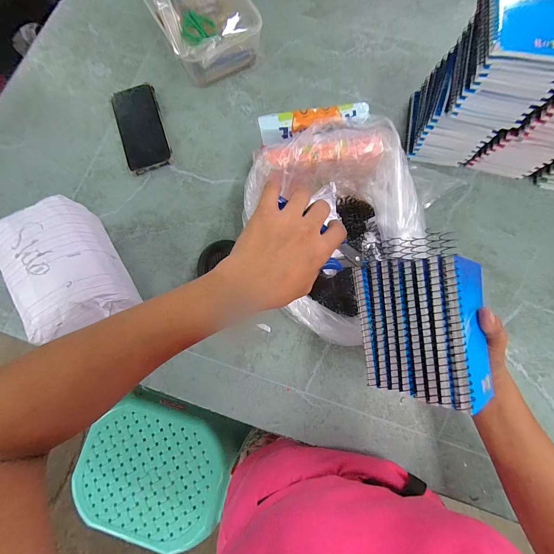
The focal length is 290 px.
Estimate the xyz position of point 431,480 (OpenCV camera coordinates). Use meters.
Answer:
(0.205, 0.270, 0.390)

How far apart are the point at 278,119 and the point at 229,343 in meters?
0.32

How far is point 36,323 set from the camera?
0.35 m

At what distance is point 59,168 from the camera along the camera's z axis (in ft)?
1.75

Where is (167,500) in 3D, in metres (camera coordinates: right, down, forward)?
(-0.236, 0.482, 0.633)

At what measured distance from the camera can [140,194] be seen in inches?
20.03

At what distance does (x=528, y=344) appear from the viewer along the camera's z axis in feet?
1.39

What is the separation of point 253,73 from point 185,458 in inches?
31.89

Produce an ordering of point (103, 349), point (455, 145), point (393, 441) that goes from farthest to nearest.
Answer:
point (455, 145), point (393, 441), point (103, 349)

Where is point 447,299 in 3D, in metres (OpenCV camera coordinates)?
(0.147, 0.020, 0.253)

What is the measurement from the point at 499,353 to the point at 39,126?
0.82 metres

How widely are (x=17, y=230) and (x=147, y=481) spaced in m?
0.57

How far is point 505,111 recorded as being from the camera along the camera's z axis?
378 mm

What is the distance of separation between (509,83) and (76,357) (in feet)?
1.67

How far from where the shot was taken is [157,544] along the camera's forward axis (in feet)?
2.03

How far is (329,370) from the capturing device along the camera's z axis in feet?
1.40

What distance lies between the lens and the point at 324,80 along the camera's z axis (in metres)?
0.55

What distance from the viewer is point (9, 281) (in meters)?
0.38

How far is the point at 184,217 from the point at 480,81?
1.458ft

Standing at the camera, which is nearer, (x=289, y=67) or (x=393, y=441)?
(x=393, y=441)

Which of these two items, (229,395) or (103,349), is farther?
(229,395)

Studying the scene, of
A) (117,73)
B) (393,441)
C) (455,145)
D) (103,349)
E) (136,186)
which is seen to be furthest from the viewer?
(117,73)

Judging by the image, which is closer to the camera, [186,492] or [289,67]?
[289,67]
